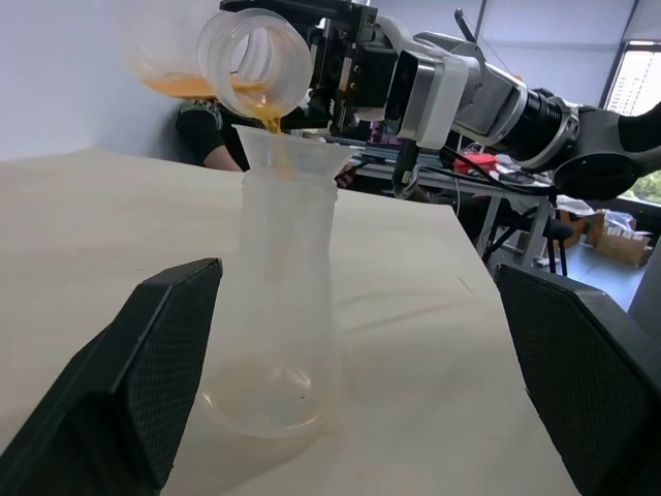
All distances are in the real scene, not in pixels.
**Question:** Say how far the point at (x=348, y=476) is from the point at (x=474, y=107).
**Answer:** 26 centimeters

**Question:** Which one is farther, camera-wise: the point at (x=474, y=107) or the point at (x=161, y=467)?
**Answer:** the point at (x=474, y=107)

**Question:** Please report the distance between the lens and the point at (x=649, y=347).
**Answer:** 6 centimeters

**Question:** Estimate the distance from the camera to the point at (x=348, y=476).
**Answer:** 20 centimeters

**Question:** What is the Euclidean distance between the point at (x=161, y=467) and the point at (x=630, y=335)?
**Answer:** 8 centimeters

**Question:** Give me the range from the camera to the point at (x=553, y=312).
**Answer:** 8 centimeters

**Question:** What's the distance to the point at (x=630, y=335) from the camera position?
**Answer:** 6 centimeters

